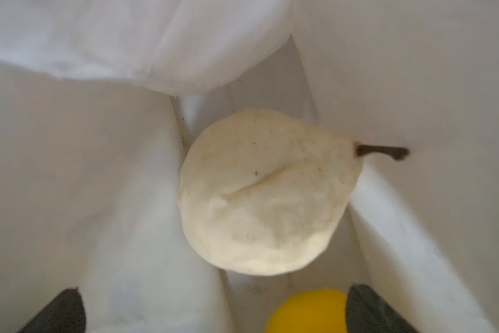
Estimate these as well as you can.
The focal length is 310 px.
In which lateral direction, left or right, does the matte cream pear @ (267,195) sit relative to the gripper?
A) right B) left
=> A)
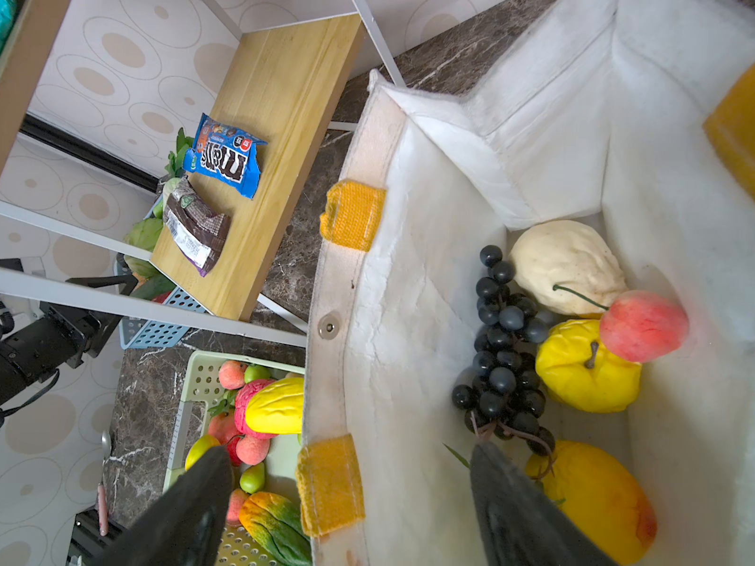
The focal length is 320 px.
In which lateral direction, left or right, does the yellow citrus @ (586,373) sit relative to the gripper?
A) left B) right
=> B)
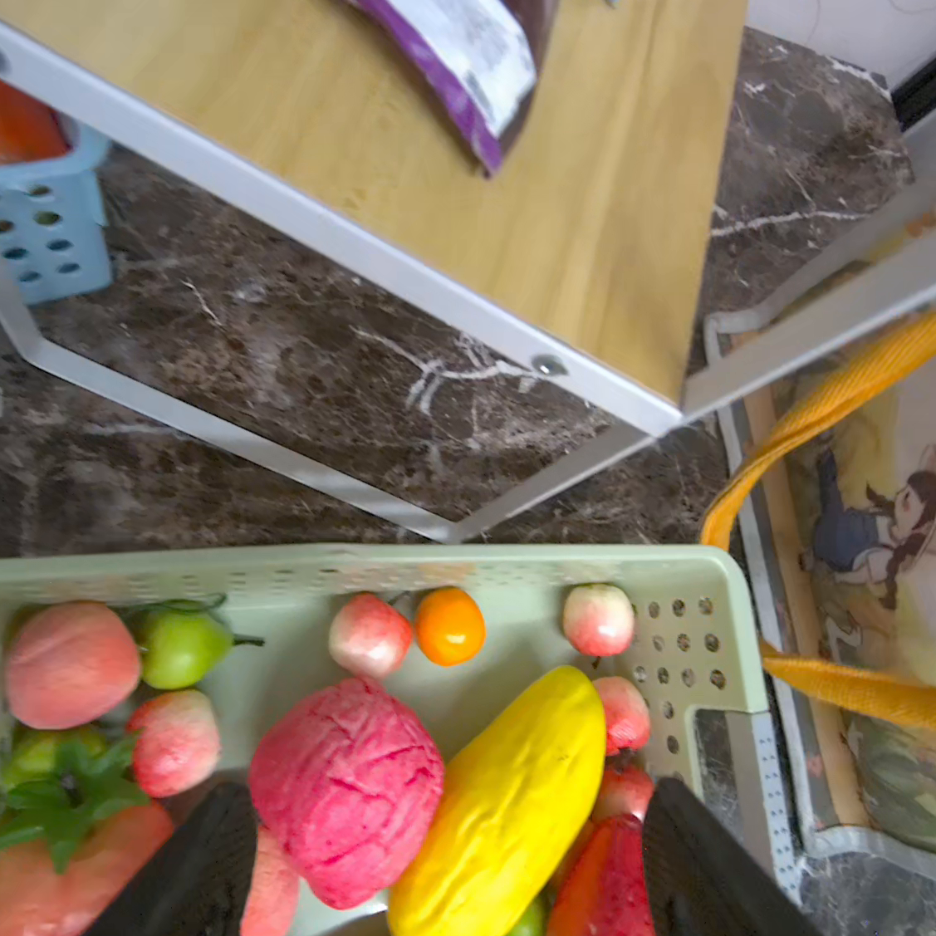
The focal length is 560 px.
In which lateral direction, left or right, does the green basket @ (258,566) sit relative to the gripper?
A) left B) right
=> A)
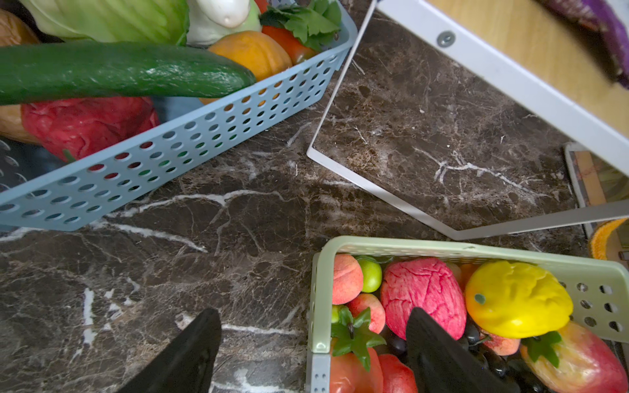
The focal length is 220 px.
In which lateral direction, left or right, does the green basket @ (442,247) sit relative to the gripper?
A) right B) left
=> A)
